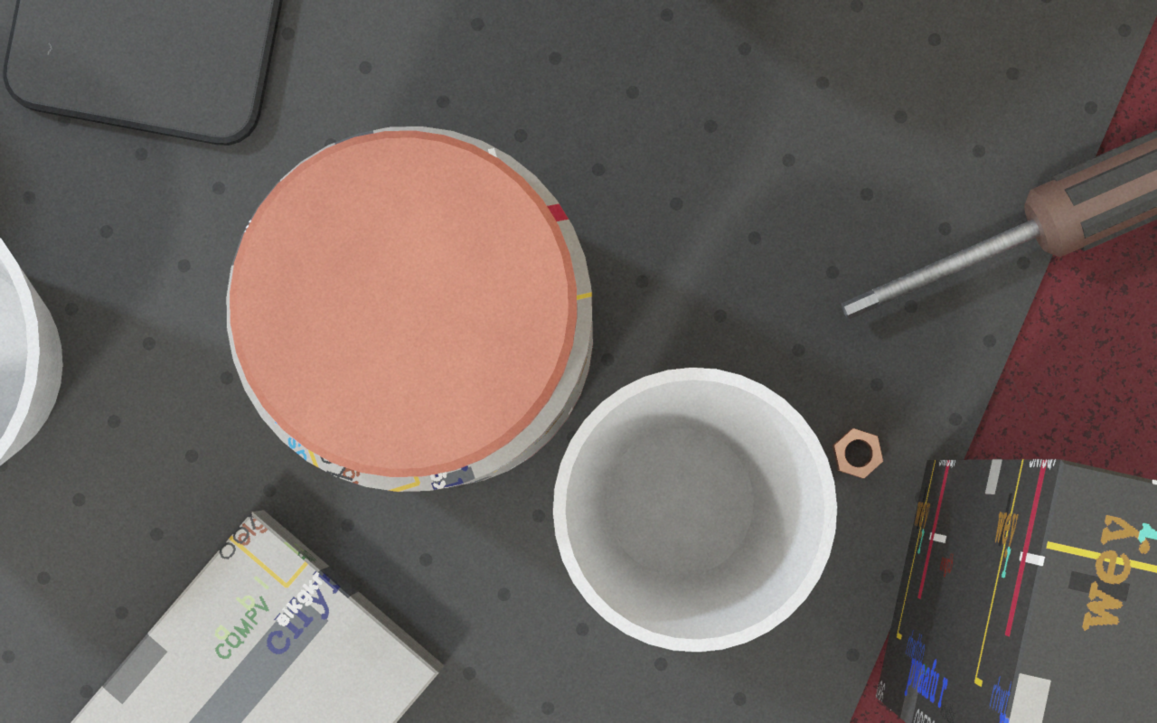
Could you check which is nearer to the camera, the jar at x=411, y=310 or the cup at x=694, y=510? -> The jar.
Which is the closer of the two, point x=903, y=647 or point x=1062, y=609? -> Point x=1062, y=609.
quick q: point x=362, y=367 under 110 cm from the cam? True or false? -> True.
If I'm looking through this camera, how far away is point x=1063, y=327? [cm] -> 69.1 cm.
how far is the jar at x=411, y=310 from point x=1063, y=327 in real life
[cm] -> 23.2 cm.
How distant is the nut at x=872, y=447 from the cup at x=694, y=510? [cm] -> 5.5 cm.
